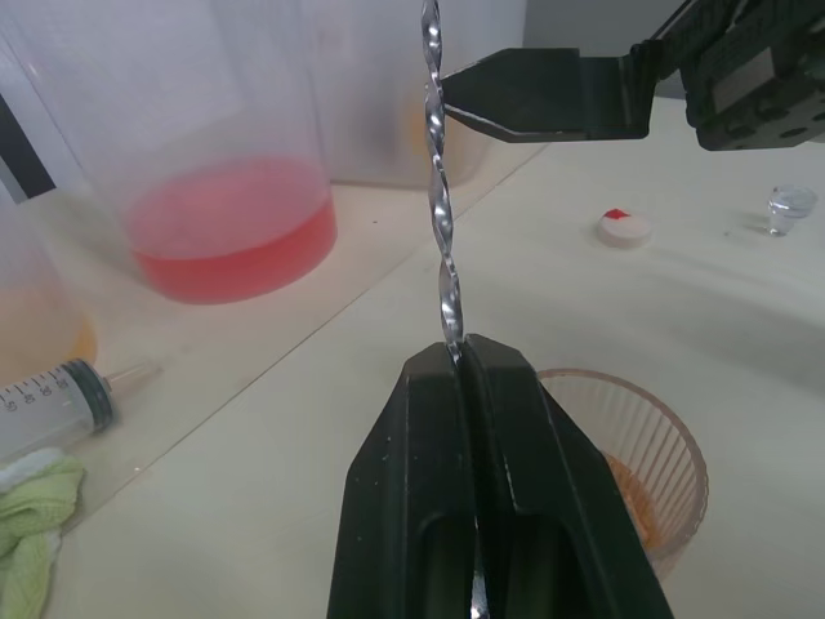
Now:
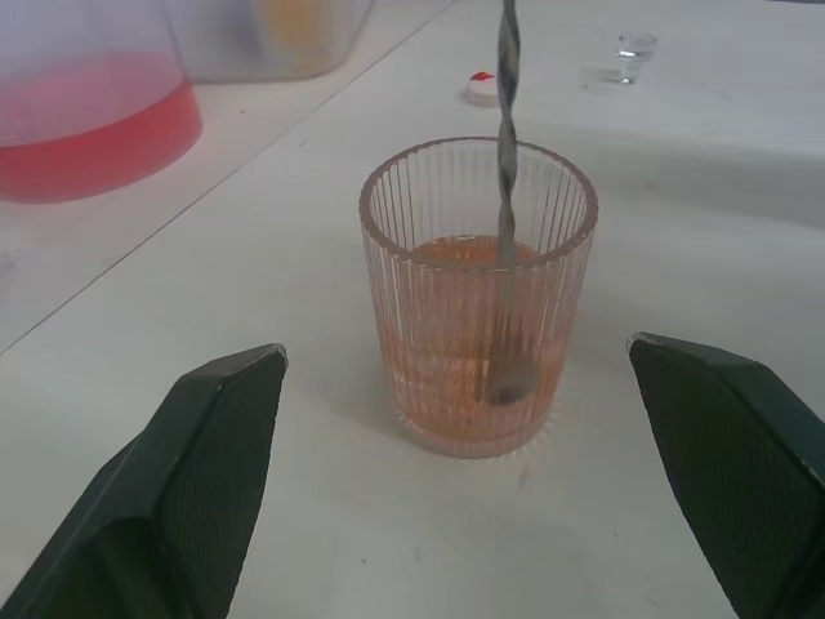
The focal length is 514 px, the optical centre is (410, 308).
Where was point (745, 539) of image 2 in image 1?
on the gripper
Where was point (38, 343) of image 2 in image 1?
[171, 458]
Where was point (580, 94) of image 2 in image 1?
[721, 244]
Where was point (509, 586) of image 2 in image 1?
out of view
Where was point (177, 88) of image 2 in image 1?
[320, 208]
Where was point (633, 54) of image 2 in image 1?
[787, 208]
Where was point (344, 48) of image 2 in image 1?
[478, 163]
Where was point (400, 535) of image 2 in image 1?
out of view
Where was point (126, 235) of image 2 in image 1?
[258, 347]
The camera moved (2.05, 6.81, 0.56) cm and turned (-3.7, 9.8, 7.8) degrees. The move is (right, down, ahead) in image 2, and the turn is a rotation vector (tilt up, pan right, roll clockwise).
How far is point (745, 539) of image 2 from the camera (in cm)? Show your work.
Same point in image 1: it moves with the camera, so can't triangulate
Depth ≈ 6.8 cm
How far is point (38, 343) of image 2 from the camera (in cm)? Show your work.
Same point in image 1: (171, 458)
Lens distortion: small
Without the rotation = (171, 458) rotated by (3.7, -9.8, -7.8) degrees = (83, 475)
Shift in y = 475 − 343 = 132 px
Pixels from centre = 475 − 308 = 167 px
Depth = (focal length × move down − pixels from centre × move ahead) ÷ shift = (514 × 6.81 − 167 × 0.56) ÷ 132 = (3500.34 − 93.52) ÷ 132 = 3406.82 ÷ 132 = 25.8 cm
